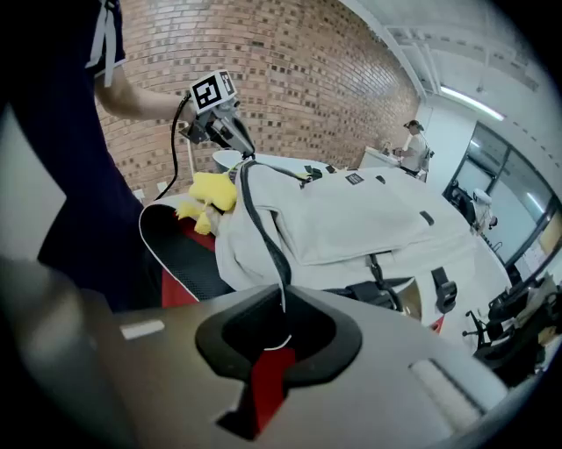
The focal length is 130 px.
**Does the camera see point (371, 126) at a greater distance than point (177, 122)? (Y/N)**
Y

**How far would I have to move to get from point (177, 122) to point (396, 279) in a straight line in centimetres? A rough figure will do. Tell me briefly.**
As the crow flies, point (177, 122) to point (396, 279) is 134 cm.

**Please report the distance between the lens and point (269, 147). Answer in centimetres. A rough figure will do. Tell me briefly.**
The camera is separated from point (269, 147) by 119 cm.

